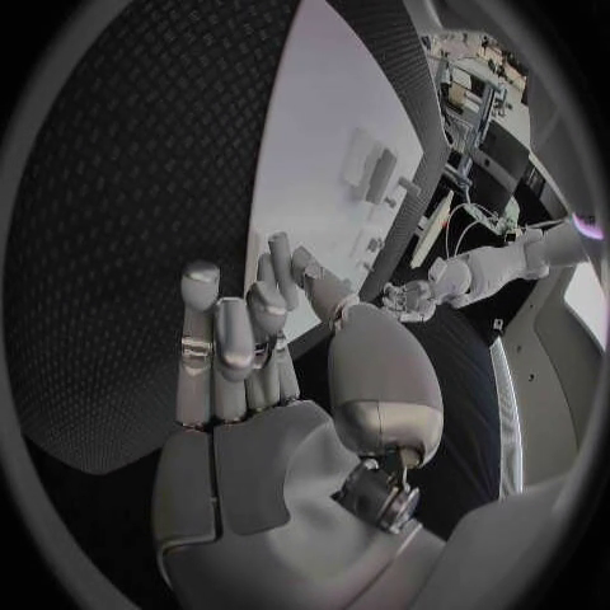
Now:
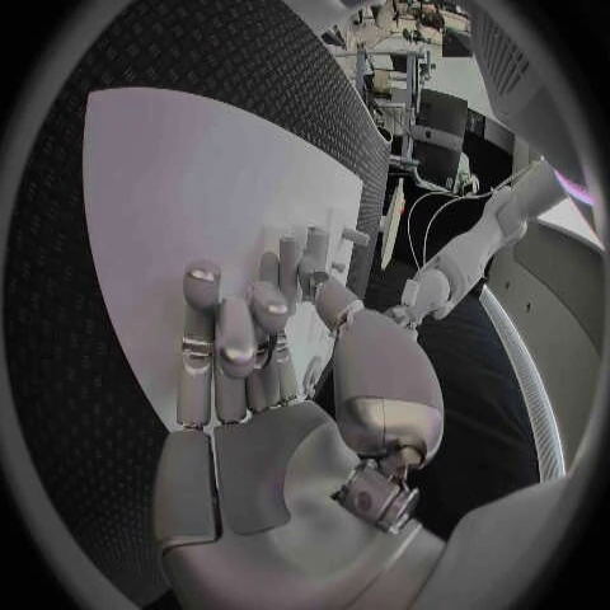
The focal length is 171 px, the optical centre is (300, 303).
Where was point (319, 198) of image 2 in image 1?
[393, 140]
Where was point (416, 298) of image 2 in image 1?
[441, 275]
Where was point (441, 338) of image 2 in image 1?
[447, 362]
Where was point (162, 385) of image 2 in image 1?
[275, 165]
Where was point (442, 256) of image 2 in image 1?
[472, 255]
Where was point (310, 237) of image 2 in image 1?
[388, 151]
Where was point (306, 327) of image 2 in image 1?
[356, 237]
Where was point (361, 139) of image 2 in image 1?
[428, 124]
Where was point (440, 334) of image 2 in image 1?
[447, 358]
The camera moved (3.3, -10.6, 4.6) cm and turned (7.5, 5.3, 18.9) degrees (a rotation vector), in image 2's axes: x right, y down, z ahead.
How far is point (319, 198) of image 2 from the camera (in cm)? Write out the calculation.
Same point in image 1: (393, 140)
Lens distortion: too large to triangulate
Estimated depth ≈ 17.9 cm
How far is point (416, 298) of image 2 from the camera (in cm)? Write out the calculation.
Same point in image 1: (441, 275)
Lens distortion: too large to triangulate
Estimated depth ≈ 33.8 cm
